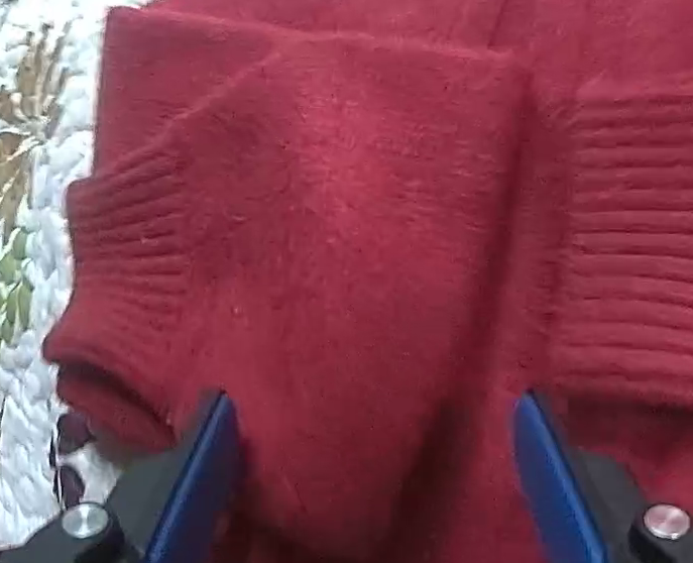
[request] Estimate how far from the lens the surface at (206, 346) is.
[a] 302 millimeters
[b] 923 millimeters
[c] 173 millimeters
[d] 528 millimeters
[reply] c
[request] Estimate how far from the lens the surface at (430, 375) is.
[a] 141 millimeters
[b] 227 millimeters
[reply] a
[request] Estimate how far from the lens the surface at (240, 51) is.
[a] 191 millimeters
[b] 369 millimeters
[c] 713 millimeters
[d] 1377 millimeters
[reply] a
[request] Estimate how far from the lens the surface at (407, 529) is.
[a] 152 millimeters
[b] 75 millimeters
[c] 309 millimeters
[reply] a
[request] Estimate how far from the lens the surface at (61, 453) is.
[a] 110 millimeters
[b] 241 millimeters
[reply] b
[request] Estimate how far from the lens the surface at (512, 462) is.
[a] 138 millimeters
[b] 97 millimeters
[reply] a
